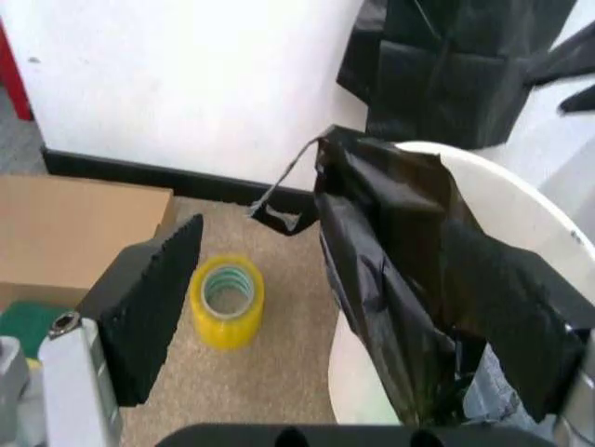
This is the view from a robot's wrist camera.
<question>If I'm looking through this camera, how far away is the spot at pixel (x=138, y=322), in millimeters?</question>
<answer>81 millimeters.</answer>
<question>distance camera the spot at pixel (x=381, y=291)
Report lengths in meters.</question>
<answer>0.239 meters.</answer>
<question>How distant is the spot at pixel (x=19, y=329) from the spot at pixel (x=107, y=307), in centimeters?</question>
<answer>49.4 centimeters.</answer>
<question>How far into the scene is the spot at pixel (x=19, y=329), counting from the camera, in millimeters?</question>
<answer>417 millimeters.</answer>
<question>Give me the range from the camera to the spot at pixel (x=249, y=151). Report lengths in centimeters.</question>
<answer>55.5 centimeters.</answer>
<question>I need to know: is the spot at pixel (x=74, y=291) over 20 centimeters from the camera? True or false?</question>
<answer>True.</answer>
